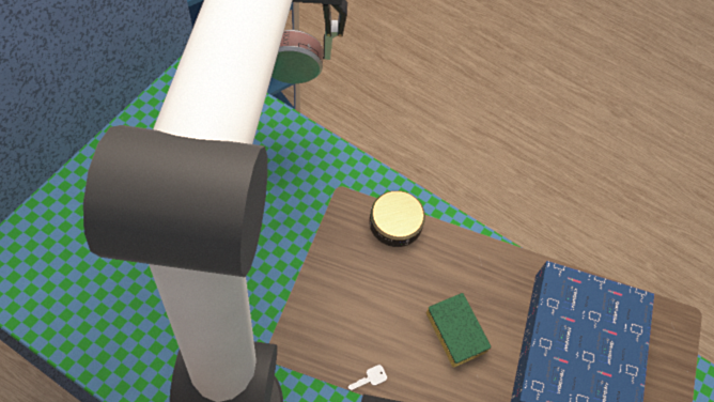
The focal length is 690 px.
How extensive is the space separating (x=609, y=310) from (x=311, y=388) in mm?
440

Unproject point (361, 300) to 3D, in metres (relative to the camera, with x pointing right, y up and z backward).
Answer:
(0.007, -0.148, -1.027)

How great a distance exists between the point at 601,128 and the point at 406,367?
161.3 centimetres

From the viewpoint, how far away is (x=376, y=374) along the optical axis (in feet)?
3.19

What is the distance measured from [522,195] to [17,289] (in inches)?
61.00

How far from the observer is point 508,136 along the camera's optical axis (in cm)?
228.2

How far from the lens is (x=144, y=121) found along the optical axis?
3.782 ft

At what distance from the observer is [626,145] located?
7.534 ft

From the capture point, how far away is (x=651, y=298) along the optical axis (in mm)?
995

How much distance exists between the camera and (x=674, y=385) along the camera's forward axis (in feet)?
3.26

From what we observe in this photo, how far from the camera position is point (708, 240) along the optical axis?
2144 mm

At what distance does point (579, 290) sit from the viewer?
99.4cm

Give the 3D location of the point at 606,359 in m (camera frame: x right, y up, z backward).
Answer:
(0.347, -0.221, -0.947)

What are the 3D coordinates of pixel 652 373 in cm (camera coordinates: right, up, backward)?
(43.7, -25.5, -100.1)

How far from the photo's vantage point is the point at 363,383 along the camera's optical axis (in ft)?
3.17

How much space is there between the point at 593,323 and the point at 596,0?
1974 millimetres
